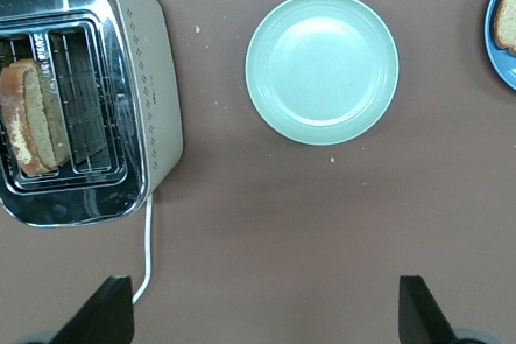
Input: If this photo were printed as a transparency, would the toaster appear on the right or left when viewed face-up?
[1] right
[2] left
Output: 2
Input: If a vertical line through the gripper splits the frame and I delete the piece holding the toaster, is it the left or right piece that gets deleted?
[1] right
[2] left
Output: 2
